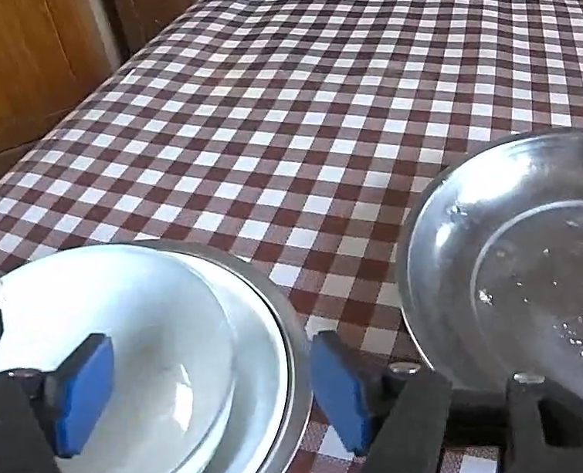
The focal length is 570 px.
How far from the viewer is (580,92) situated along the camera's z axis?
0.40m

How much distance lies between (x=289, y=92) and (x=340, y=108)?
50mm

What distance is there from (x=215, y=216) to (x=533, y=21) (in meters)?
0.38

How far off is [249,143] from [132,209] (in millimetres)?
100

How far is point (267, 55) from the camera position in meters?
0.51

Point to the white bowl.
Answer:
(130, 345)

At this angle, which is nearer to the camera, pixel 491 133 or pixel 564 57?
pixel 491 133

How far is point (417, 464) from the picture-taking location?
2.72 inches

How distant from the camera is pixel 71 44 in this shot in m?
1.04

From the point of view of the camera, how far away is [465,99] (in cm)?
41.4

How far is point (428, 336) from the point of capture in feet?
0.81

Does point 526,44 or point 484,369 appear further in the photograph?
point 526,44

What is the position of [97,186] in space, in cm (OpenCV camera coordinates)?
(-13.7, -3.5, 38.9)

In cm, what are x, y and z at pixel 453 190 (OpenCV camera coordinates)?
(9.1, -2.5, 31.1)

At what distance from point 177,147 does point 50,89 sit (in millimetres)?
819

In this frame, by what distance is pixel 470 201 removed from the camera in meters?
0.31

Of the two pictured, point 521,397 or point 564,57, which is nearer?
point 521,397

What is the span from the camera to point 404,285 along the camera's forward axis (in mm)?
266
